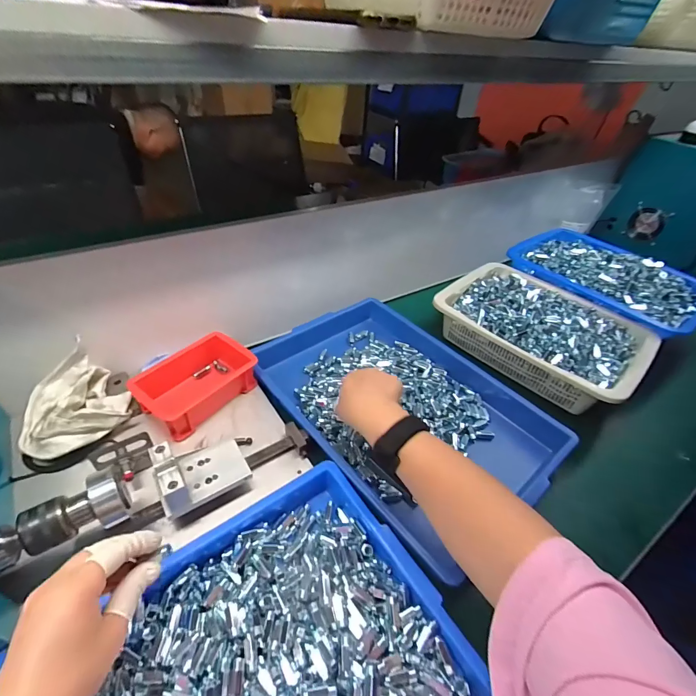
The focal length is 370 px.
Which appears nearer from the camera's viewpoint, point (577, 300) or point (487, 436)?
point (487, 436)

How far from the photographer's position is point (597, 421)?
571mm

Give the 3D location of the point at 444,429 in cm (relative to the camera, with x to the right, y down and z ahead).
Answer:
(13.7, 11.7, 53.2)

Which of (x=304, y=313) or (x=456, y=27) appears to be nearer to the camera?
(x=456, y=27)

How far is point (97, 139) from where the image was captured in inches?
42.57

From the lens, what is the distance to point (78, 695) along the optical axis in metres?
0.229

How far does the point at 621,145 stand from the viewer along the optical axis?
4.341 ft

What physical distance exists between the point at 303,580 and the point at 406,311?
0.541 m

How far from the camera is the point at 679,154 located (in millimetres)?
933

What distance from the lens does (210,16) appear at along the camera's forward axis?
1.025ft

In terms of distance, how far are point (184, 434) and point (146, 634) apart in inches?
8.46

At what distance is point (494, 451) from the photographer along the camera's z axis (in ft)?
2.086

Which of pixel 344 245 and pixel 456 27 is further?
pixel 344 245

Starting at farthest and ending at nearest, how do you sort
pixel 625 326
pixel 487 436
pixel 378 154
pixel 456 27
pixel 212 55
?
pixel 378 154 > pixel 625 326 > pixel 487 436 > pixel 456 27 > pixel 212 55

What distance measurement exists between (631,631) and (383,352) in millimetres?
468

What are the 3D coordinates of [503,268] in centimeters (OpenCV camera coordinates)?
(32.9, -16.9, 78.8)

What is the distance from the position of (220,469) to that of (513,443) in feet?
1.462

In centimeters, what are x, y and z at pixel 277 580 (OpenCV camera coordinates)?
(-7.0, 23.1, 36.8)

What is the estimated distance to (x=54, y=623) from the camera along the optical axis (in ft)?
0.774

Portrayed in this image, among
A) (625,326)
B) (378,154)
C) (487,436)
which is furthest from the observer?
(378,154)

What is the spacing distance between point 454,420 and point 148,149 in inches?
69.20

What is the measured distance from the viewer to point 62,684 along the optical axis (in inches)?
8.79

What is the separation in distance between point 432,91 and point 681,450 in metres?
2.173
